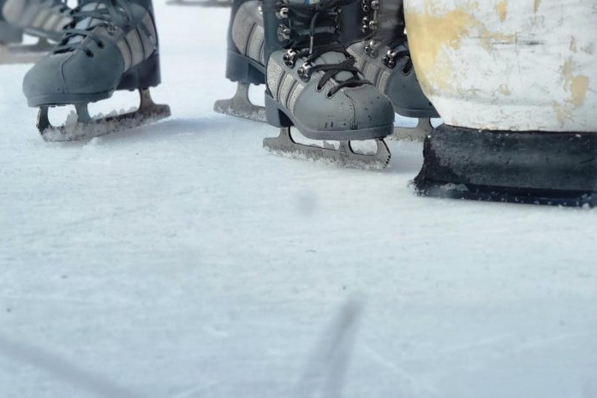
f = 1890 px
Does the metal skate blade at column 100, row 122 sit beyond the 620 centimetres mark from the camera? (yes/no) no
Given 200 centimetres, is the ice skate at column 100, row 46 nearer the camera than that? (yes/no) no
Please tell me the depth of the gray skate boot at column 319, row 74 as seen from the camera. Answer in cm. About 232.5 centimetres.
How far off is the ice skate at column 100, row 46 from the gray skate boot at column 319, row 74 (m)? Somewhere around 0.386 metres.
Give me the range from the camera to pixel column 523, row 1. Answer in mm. Depth: 2057 millimetres.
